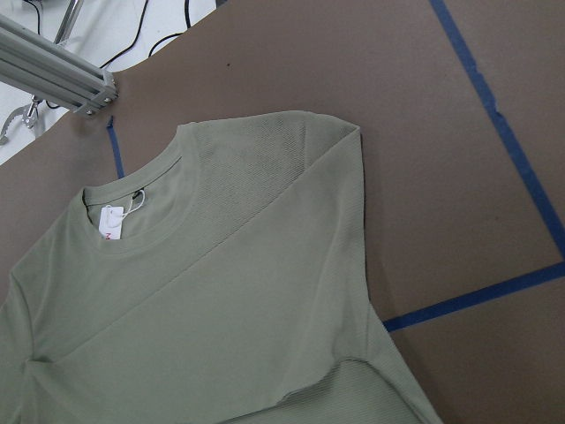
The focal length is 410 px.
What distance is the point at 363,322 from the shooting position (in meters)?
0.356

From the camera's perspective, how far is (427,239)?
347mm

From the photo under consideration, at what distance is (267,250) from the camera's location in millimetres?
409

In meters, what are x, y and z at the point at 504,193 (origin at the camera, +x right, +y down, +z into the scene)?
(0.177, -0.014, 0.327)

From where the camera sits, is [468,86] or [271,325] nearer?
[468,86]

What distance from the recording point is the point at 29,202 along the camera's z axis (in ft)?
1.931

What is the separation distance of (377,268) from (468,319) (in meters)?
0.082

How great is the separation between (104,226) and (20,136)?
17.30 inches

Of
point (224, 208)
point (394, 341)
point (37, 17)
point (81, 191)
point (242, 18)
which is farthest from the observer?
point (37, 17)

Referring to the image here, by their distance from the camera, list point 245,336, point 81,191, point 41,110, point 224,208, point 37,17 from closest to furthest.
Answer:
point 245,336 → point 224,208 → point 81,191 → point 41,110 → point 37,17

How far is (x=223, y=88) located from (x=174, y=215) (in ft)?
0.511

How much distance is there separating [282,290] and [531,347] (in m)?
0.209

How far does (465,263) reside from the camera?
0.332 metres

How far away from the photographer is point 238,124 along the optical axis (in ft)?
1.473

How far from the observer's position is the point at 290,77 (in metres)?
0.429

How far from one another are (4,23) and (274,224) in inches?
13.24

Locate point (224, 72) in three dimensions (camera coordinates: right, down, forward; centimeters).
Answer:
(-6.8, -15.8, 46.8)

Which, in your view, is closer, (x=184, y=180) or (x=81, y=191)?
(x=184, y=180)

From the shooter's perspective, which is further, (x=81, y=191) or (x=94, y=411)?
(x=81, y=191)

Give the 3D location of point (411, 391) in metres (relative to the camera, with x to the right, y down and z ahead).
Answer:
(0.105, 0.149, 0.335)

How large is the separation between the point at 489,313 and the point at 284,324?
0.579ft

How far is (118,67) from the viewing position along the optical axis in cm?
70.8

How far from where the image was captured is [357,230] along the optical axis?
373 millimetres
